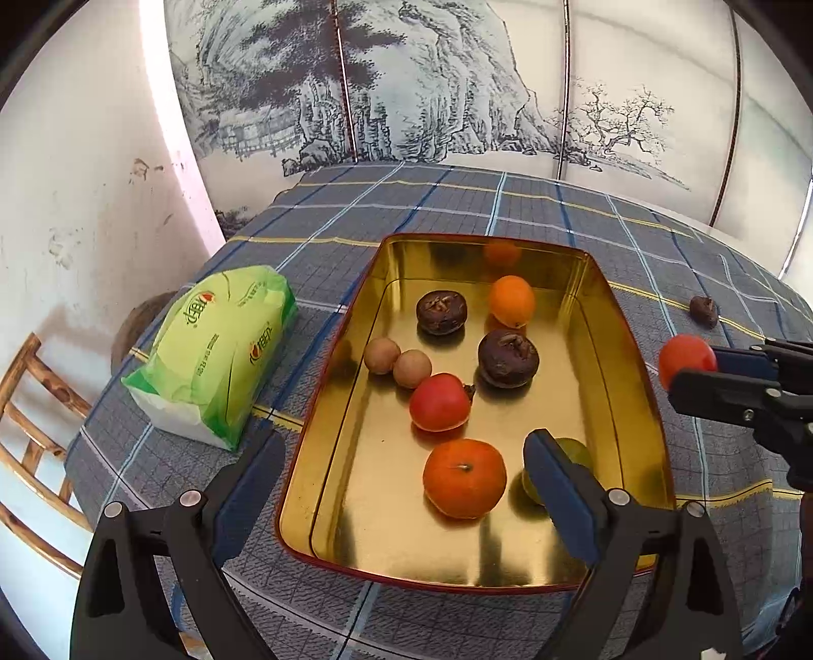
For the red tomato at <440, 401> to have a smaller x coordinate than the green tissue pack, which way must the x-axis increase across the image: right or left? Left
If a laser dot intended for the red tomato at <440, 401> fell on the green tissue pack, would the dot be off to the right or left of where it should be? Left
